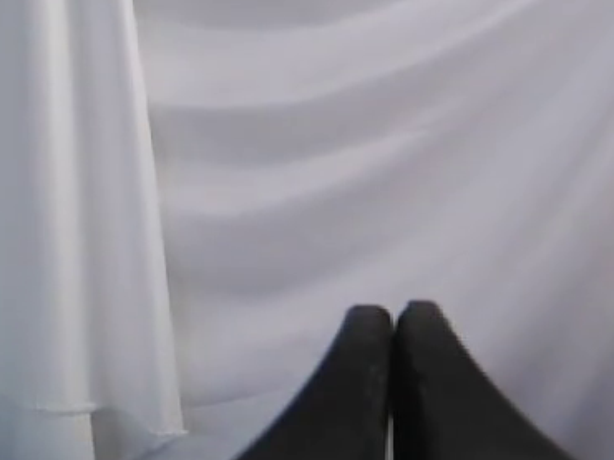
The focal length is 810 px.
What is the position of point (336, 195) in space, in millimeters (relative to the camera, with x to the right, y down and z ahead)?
(30, -36, 834)

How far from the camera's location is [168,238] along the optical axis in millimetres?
860

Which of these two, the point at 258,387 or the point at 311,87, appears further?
the point at 258,387

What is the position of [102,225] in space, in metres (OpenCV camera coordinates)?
(-0.204, -0.006, 0.847)

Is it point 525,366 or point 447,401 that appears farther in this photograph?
point 525,366

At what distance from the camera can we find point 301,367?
87.2 cm

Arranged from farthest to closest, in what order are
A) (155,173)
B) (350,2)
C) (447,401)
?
(155,173)
(350,2)
(447,401)

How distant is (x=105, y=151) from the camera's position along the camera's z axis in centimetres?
82.5

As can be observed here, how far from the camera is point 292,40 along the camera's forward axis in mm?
808

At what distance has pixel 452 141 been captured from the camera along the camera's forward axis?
0.819 m

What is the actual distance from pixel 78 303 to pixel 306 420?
799 mm

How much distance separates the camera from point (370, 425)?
0.272 feet

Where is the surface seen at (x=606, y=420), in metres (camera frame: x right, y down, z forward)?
(0.316, 0.201, 0.854)

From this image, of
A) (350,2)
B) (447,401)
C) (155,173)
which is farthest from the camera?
(155,173)

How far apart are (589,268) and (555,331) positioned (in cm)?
7.6

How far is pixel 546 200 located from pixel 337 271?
0.753 ft

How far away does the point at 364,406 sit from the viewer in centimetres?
8.7

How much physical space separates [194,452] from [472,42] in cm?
51.8

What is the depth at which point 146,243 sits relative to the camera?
32.91 inches

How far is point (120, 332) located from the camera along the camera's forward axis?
34.28 inches

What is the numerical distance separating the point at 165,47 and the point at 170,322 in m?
0.280

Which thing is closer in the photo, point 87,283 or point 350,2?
point 350,2

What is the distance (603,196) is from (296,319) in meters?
0.344
